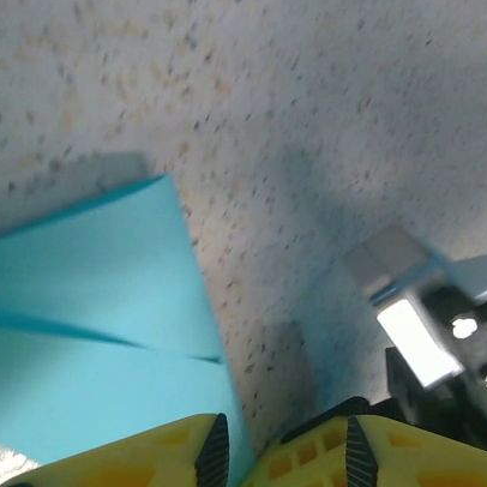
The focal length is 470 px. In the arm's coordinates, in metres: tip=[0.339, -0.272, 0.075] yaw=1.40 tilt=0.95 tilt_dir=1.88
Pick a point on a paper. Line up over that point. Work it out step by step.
Paper: at (62, 337)
Spot straight below the gripper: (116, 372)
Offset right in the picture ≈ -0.014 m
Offset up in the picture ≈ 0.013 m
Picture right, in the arm's axes = (cos(yaw), sin(yaw)) = (cos(1.40), sin(1.40)) = (0.170, 0.985)
Picture up, in the arm's axes = (-sin(yaw), cos(yaw)) = (-0.985, 0.170)
Move = offset right × picture right + offset up × picture up = -0.014 × (0.170, 0.985) + 0.013 × (-0.985, 0.170) = (-0.015, -0.012) m
Target = tip + move = (0.339, -0.272) + (-0.015, -0.012) = (0.324, -0.284) m
Length of the move = √((-0.015)² + (-0.012)²) = 0.019 m
Lined up before moving (within 0.02 m)? 0.019 < 0.02, so yes
